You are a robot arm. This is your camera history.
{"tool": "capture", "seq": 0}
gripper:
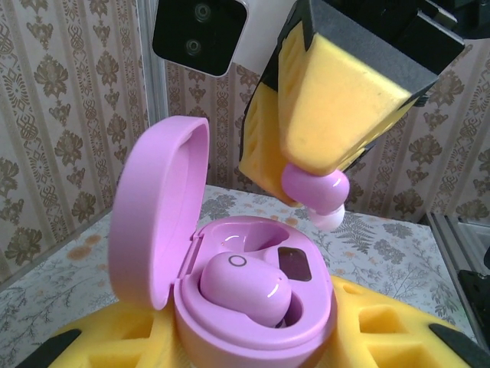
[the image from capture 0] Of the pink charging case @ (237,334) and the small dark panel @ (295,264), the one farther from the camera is the small dark panel.
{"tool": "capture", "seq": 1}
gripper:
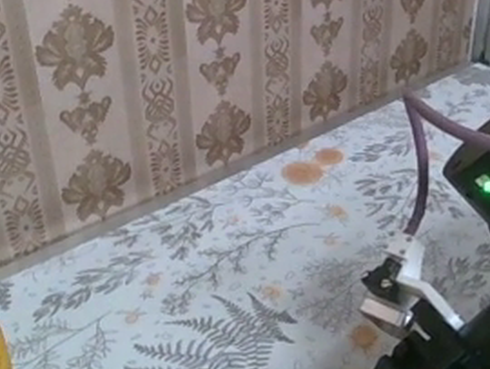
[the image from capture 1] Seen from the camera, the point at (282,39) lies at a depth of 71.8 cm.
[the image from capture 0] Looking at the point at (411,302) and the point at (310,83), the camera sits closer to the point at (310,83).
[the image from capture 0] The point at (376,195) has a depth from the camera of 74.7 cm.
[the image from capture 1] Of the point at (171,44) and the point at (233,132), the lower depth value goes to the point at (171,44).
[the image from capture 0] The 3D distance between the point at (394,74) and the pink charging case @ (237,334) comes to 8.9 cm.
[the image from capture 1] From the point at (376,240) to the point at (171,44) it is 25.2 cm.
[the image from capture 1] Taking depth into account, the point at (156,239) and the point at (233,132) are 16.0 cm apart.
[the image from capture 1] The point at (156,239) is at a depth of 62.8 cm.
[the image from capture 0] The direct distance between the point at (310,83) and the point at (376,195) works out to 72.9 cm.
